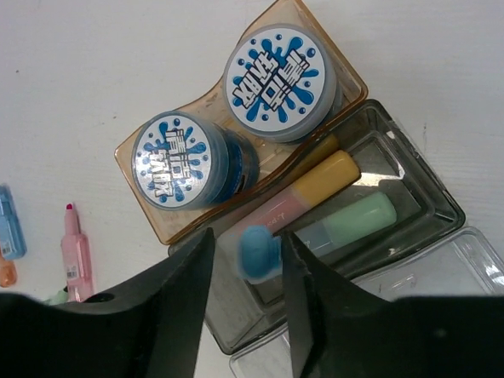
The translucent blue highlighter @ 7,223 sits on which side of the fingers, left or right?
=> left
how far r the fingers from the green highlighter @ 369,214
Use mm. Leave out the unit.
=> 102
How far forward is the translucent blue highlighter @ 7,223, measured from the fingertips along where the gripper points (mm)? Leave out the unit.
=> 126
how far from the pink pen @ 75,246 are the gripper tips right now
Use mm. Leave out the unit.
=> 252
